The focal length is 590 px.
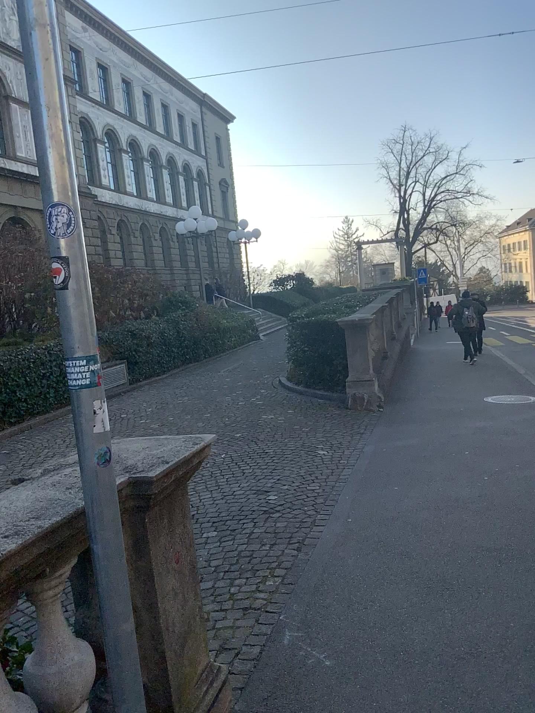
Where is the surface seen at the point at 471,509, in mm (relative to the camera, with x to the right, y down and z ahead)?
(1455, 1146, 4211)

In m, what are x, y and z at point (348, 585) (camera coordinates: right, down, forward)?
(0.45, 1.29, 3.24)

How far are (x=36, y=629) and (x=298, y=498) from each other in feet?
10.7

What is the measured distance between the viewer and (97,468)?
1.35m

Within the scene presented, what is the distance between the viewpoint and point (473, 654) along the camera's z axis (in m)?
2.53

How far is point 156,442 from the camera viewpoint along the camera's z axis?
6.82ft

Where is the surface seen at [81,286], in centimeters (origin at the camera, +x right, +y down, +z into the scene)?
(-42, -14, 134)

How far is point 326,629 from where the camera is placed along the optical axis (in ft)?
9.20

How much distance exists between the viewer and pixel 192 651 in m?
2.11

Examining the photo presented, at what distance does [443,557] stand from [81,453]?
2.82 meters

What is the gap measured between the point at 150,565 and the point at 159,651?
33cm

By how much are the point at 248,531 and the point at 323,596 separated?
3.80 feet

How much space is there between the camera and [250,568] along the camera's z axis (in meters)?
3.61

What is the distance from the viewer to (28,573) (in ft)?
4.85

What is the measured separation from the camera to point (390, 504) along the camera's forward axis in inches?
174

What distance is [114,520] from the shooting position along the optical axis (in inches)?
55.0
